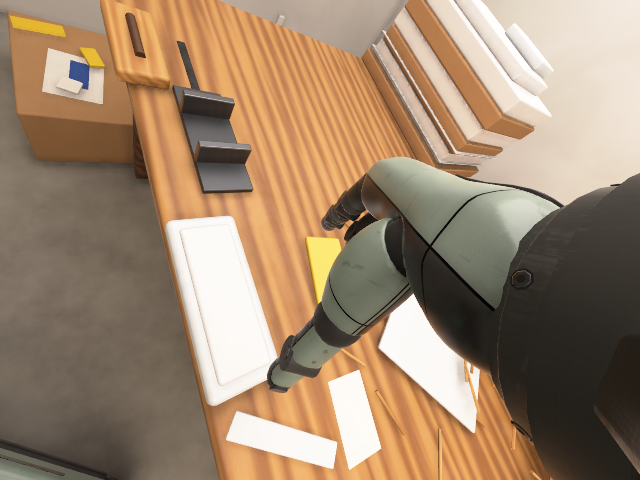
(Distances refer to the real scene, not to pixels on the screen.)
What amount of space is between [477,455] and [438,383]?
17.1 cm

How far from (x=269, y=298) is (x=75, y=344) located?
32.56 inches

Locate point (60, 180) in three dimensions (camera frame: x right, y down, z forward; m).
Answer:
(-1.000, -0.229, 1.031)

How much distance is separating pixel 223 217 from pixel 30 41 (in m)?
1.194

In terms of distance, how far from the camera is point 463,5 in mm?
869

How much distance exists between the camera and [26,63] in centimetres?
91.6

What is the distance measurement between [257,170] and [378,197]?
0.527 meters

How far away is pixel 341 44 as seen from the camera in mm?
1945

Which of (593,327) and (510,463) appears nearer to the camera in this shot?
(593,327)

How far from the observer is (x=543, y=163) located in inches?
53.40

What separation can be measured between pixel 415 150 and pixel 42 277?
54.10 inches

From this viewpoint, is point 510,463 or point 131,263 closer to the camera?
point 510,463

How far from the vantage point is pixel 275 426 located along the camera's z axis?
398mm

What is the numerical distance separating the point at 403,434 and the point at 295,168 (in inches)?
23.75

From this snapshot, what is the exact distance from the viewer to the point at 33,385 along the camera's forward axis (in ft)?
2.561

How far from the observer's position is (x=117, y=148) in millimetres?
1096

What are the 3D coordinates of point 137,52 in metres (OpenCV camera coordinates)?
(-0.349, -0.358, 0.511)

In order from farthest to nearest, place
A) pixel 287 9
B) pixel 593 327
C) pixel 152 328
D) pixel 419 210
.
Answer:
pixel 287 9
pixel 152 328
pixel 419 210
pixel 593 327

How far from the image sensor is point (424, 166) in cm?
10.7

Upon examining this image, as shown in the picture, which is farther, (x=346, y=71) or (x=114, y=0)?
(x=346, y=71)

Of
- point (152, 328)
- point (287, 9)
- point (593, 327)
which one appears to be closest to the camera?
point (593, 327)

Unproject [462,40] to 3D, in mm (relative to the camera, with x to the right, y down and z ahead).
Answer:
(459, -643, 863)

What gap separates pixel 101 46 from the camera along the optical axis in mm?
1095
